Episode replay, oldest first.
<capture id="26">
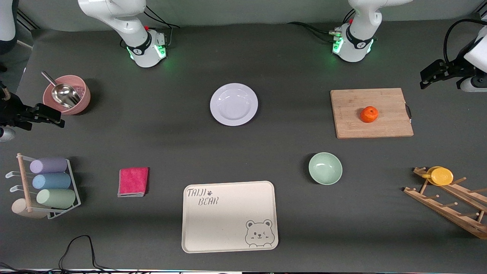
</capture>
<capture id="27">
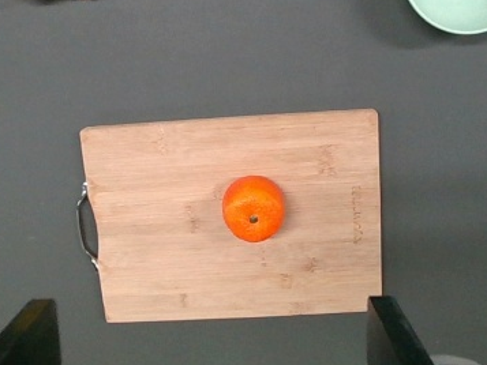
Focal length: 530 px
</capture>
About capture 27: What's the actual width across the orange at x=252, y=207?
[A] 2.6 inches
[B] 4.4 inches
A
